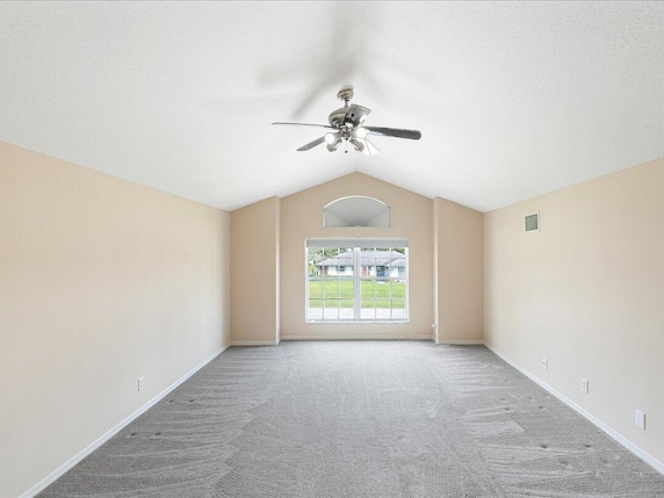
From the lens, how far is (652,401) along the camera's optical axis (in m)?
2.39

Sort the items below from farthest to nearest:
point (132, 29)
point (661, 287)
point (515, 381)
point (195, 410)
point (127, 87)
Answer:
1. point (515, 381)
2. point (195, 410)
3. point (661, 287)
4. point (127, 87)
5. point (132, 29)

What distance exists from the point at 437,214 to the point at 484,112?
10.9ft

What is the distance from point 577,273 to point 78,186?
438cm

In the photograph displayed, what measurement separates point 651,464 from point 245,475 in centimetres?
284

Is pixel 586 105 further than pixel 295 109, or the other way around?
pixel 295 109

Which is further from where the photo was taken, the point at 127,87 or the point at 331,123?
the point at 331,123

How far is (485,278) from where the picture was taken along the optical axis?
5.63 metres

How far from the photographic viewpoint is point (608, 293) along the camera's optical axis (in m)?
2.84

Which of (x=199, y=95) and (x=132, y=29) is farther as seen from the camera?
(x=199, y=95)

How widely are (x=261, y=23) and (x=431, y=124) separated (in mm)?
1820

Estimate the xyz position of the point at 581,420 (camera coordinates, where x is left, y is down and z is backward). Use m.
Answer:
(-2.23, 1.54, -3.02)

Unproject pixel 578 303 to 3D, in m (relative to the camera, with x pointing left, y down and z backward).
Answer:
(-2.36, 0.52, -3.23)

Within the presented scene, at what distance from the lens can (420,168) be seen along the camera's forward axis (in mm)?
4546

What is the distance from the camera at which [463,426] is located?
2.95 m

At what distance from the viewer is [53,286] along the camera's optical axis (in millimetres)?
2331

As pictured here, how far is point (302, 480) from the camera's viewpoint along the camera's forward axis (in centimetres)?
229

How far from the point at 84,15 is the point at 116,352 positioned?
2535 millimetres

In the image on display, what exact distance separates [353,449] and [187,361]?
253cm

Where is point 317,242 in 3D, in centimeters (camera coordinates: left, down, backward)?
(25, -12, -605)

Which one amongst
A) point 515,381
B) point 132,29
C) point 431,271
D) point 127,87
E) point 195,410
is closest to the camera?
point 132,29

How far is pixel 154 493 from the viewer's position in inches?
85.5

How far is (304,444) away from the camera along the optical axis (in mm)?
2711
